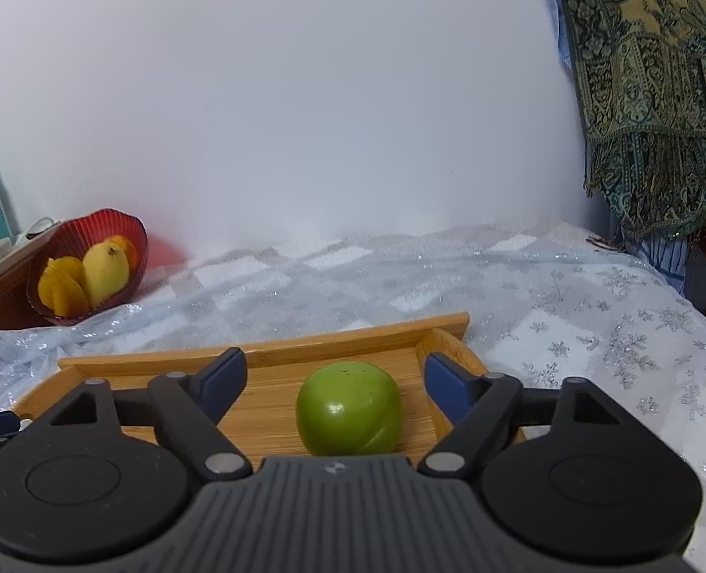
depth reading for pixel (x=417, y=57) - 46 centimeters
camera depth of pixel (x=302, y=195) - 57 centimeters
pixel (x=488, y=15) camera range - 42 centimeters
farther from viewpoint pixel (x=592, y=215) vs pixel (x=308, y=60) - pixel (x=592, y=215)
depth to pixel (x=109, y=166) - 54 centimeters
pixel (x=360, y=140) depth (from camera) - 53 centimeters
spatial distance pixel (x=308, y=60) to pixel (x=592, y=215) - 54 centimeters
